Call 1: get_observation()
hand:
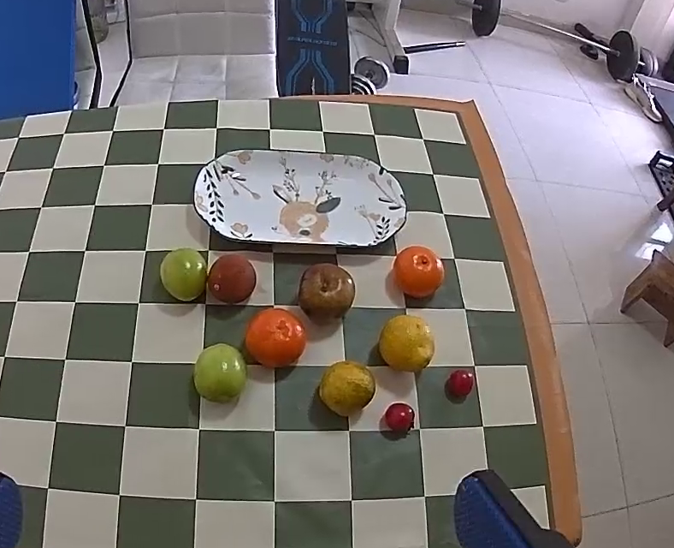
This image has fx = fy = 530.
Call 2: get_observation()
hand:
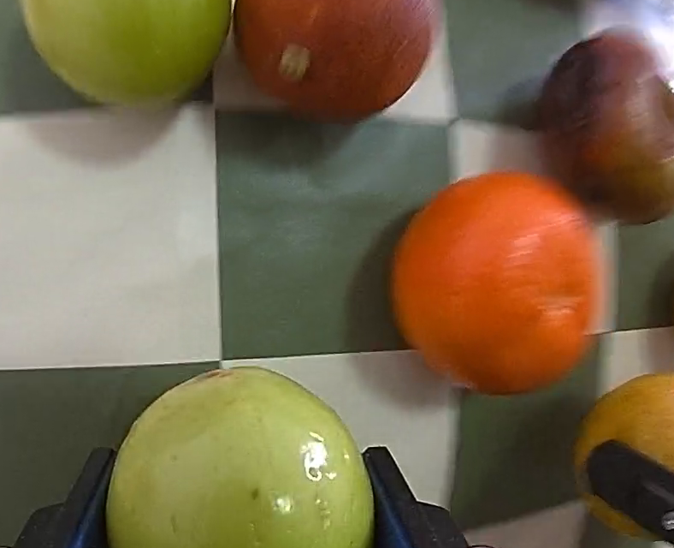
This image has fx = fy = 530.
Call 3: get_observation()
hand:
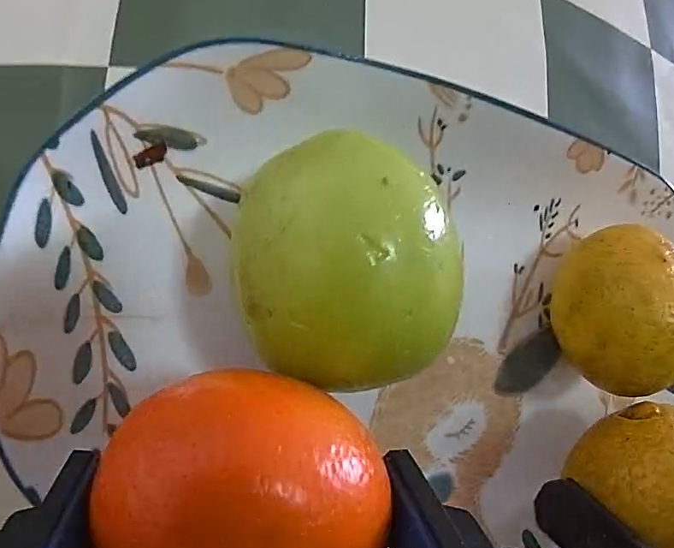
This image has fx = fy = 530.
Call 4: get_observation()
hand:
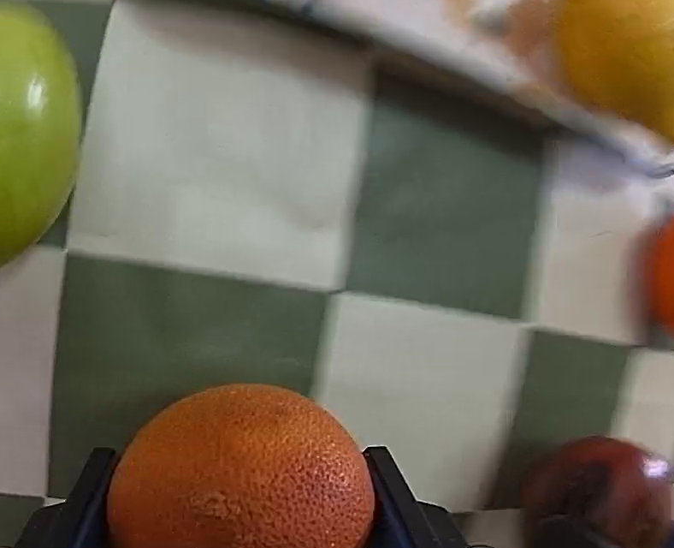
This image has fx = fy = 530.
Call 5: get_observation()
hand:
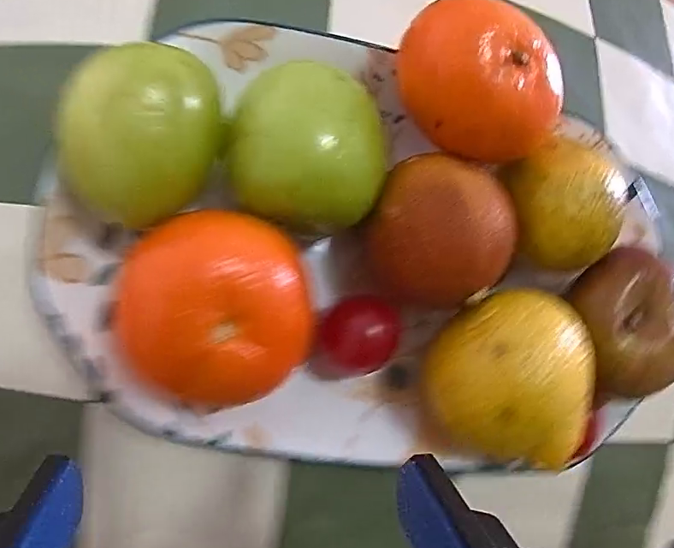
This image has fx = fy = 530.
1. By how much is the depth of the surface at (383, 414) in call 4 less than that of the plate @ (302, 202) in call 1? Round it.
0.5 m.
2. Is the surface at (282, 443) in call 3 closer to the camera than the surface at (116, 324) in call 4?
Yep.
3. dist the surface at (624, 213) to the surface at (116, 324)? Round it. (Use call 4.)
0.2 m.
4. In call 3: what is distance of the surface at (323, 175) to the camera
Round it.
0.1 m.
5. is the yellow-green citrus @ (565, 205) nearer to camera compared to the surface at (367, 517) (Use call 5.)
Yep.
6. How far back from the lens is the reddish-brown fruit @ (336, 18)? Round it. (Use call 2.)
0.1 m.
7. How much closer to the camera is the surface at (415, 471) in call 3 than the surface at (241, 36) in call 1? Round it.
1.2 m.
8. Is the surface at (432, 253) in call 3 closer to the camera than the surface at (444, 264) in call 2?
Yep.
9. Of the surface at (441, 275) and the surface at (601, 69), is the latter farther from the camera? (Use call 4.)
Nope.
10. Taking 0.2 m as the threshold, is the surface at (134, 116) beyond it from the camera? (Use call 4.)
Nope.
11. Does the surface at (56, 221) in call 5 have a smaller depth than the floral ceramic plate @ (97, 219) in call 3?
Nope.
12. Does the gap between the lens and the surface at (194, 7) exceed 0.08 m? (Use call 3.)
Yep.
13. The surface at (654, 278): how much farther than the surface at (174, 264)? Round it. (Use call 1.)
0.9 m.
